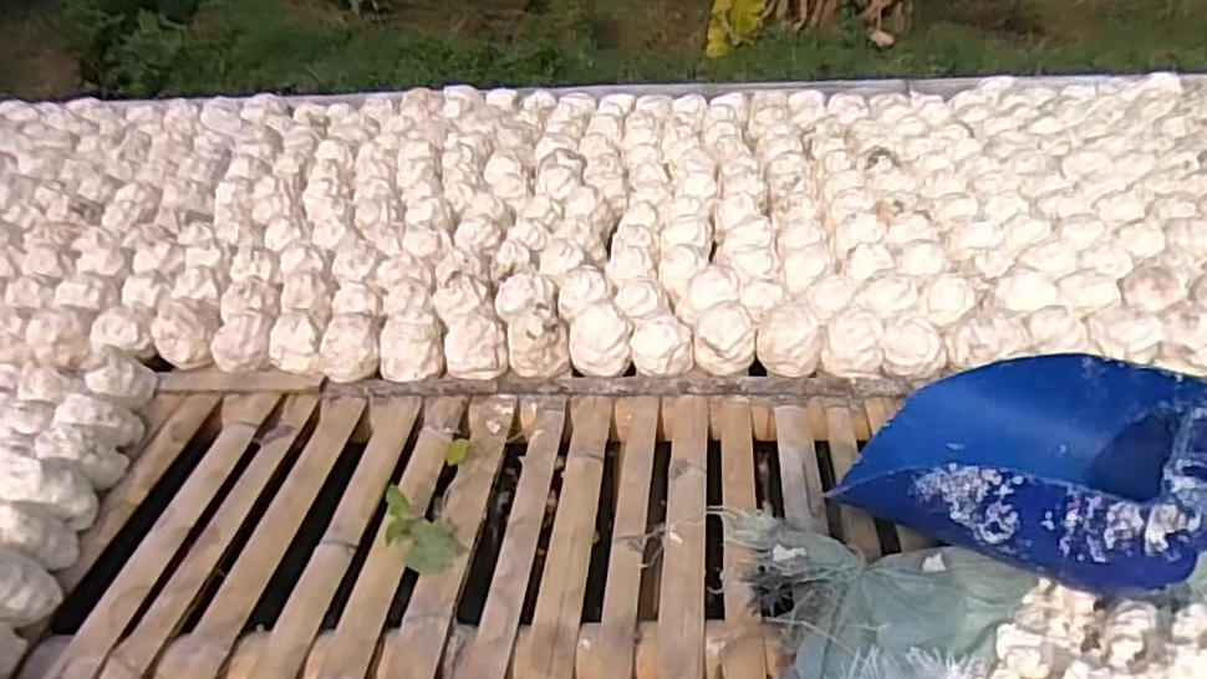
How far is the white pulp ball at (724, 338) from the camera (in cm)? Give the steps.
Edges: (726, 301), (726, 375)
Actual span ≈ 10.2 cm
Span in the image = 375 − 301 = 74 px
Focal length ≈ 830 px
Distance from the camera = focal length × actual span / span in the image = 830 × 10.2 / 74 = 114.4 cm
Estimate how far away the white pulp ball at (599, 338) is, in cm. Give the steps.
Edges: (600, 300), (600, 377)
Actual span ≈ 10.6 cm
Span in the image = 377 − 300 = 77 px
Distance from the camera = focal length × actual span / span in the image = 830 × 10.6 / 77 = 114.3 cm
